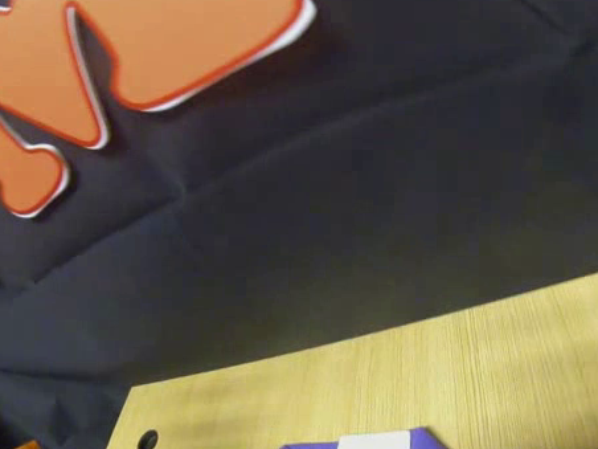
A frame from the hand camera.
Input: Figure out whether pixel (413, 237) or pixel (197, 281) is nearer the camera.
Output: pixel (413, 237)
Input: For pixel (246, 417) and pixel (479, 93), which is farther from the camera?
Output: pixel (246, 417)
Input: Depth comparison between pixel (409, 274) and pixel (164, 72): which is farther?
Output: pixel (409, 274)
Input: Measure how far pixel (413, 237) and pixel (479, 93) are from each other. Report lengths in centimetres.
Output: 16.7 centimetres
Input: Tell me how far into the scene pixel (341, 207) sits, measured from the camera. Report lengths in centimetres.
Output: 36.4 centimetres
